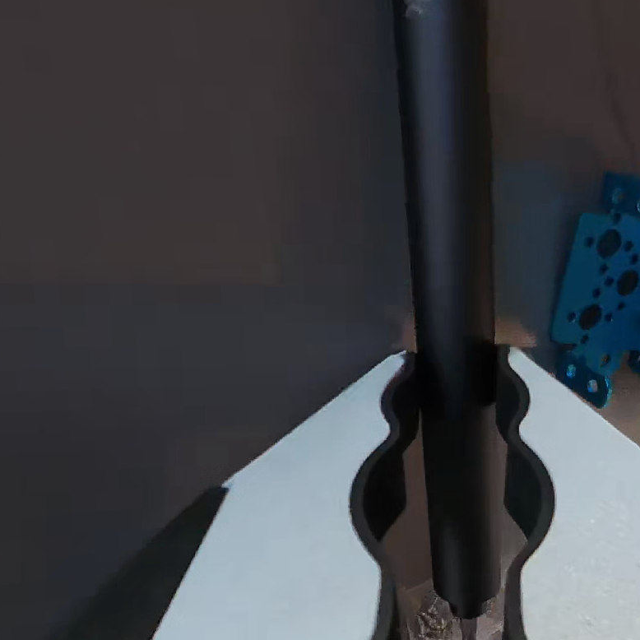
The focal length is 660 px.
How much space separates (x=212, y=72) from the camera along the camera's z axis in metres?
0.118

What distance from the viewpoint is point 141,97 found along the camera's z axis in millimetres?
113

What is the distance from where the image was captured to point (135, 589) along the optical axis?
82 millimetres

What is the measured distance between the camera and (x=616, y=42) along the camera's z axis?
6.69 inches

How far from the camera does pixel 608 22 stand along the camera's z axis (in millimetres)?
166

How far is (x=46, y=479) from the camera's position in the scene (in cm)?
11.7

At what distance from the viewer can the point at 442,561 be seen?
0.143 m

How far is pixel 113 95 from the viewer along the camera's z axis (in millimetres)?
111

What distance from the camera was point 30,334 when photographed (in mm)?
111
